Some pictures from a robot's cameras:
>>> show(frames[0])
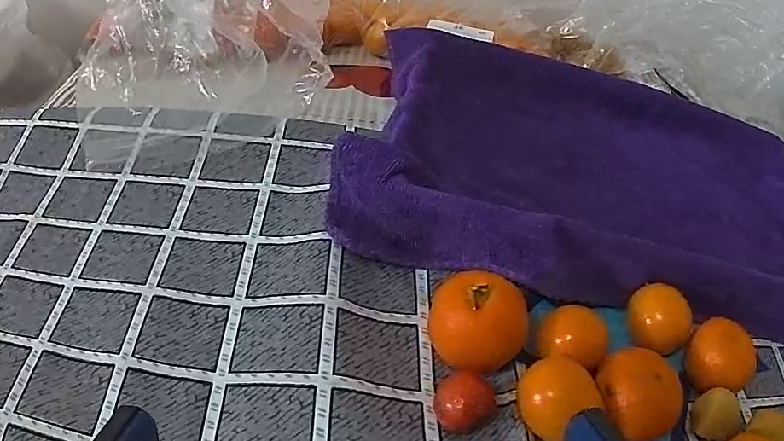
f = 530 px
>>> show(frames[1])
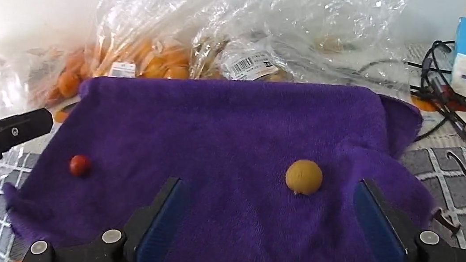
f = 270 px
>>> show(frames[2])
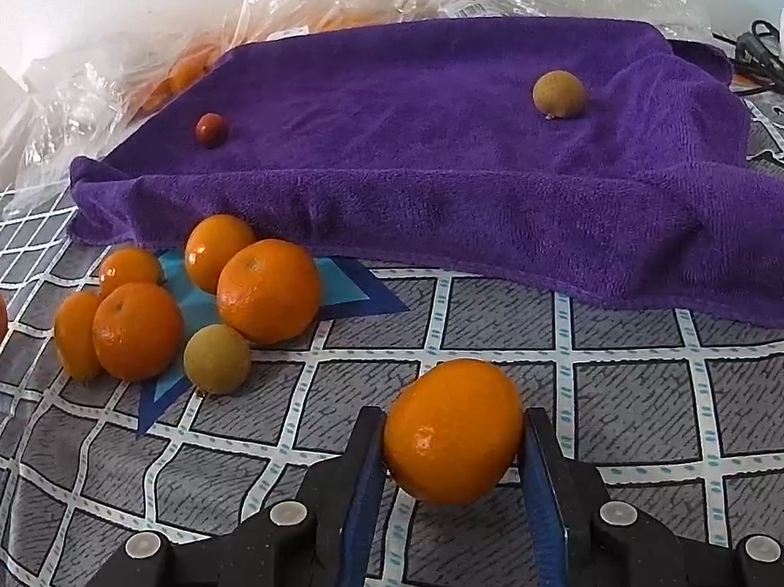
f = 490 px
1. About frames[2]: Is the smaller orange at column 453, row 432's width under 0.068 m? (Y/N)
Y
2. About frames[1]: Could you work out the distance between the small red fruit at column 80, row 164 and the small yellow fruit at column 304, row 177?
Approximately 0.219 m.
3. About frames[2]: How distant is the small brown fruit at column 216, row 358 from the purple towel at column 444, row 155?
It's about 0.145 m.
